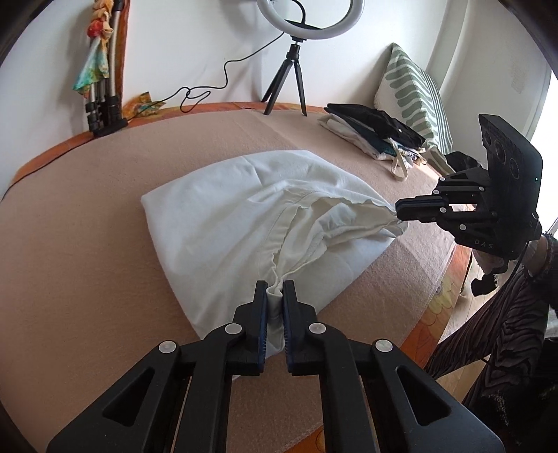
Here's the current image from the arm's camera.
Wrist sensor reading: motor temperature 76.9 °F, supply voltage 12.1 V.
### I want the one farther from the camera, pixel 201,319 or the striped pillow @ 415,94.
The striped pillow @ 415,94.

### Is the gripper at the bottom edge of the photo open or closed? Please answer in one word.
Closed

### Identify the one closer to the camera: pixel 318,109 or pixel 347,312.
Pixel 347,312.

### Camera distance of the spot @ 223,213? No need to be exact. Spell it out.
Seven inches.

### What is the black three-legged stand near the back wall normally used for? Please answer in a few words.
Supporting a light or camera

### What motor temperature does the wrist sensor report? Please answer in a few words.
76.9 °F

### Say how far the striped pillow @ 415,94 is from the spot @ 223,213. No need to be exact. Spell it out.
Thirty-six inches.

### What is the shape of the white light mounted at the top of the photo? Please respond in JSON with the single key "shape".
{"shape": "ring"}

